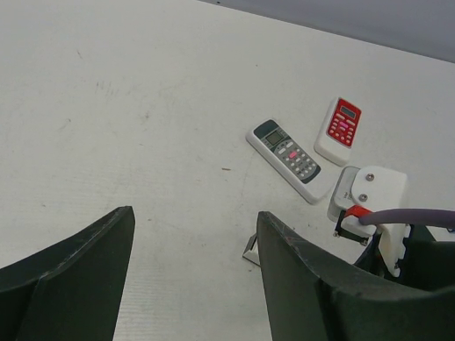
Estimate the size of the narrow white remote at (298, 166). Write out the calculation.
Actual size ≈ 12.6 cm
Edge pixels: (258, 126), (325, 193)
Size in the image = √((325 − 258)² + (193 − 126)²) = 95 px
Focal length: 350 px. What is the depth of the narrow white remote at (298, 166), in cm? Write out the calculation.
Distance = focal length × actual size / size in the image = 350 × 12.6 / 95 = 46.4 cm
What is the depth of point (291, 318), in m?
0.089
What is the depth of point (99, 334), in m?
0.107
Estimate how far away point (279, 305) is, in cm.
10.2
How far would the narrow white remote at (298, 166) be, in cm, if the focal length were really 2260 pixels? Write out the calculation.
Distance = focal length × actual size / size in the image = 2260 × 12.6 / 95 = 299.7 cm
